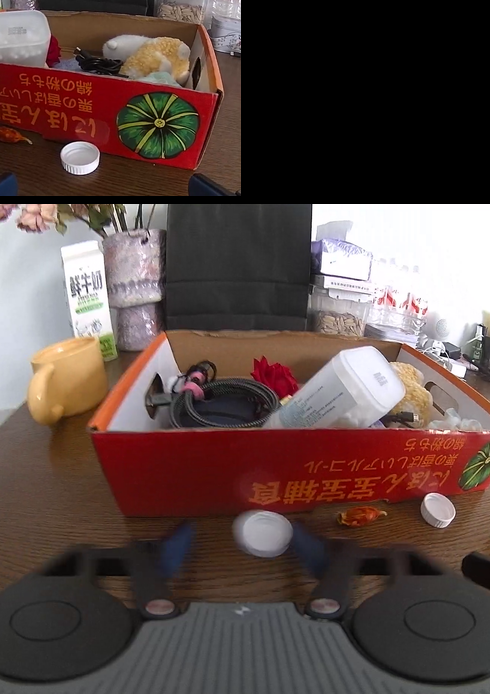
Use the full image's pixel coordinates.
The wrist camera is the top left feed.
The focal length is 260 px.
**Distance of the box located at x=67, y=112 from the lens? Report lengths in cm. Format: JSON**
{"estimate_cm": 19.7}

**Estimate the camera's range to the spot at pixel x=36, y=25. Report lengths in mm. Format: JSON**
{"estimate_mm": 206}

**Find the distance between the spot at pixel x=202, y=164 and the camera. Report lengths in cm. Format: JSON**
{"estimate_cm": 20.7}

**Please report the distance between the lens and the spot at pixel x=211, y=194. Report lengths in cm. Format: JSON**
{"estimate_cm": 10.1}

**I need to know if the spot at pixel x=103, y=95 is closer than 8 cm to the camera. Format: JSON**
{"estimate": false}

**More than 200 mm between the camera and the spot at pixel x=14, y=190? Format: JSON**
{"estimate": false}

